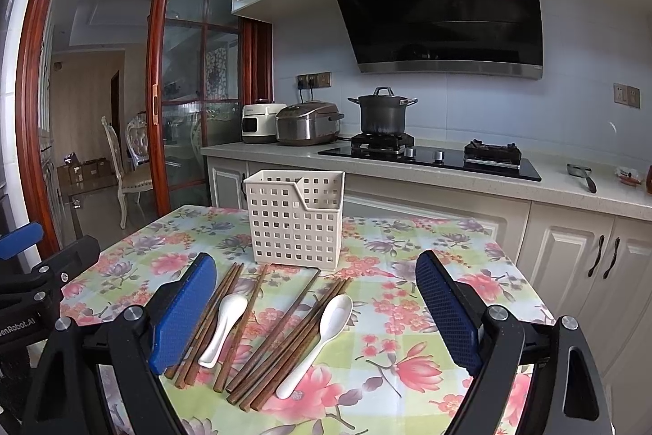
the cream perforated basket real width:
5.7 inches
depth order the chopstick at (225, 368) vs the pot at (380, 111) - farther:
the pot
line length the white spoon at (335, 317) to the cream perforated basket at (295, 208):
6.7 inches
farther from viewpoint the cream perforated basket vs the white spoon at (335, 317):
the cream perforated basket
